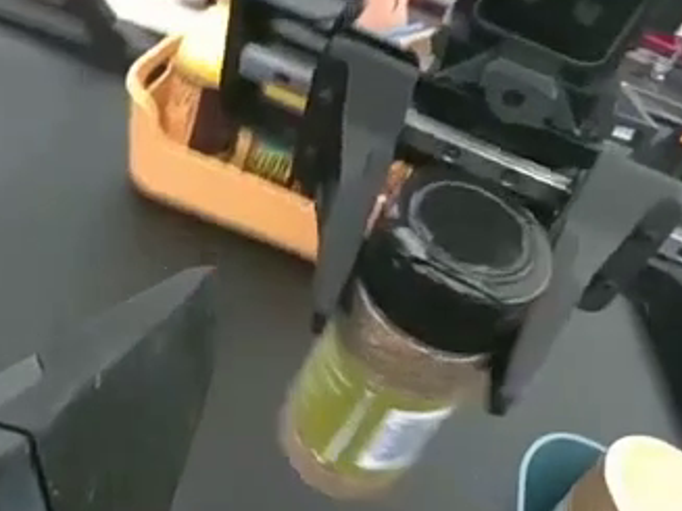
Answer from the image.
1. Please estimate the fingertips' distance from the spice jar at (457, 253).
5cm
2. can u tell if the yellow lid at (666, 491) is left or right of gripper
right
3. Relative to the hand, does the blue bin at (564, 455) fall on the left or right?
right
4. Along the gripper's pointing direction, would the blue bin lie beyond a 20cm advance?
no
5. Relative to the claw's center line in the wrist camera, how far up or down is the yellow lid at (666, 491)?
14cm down
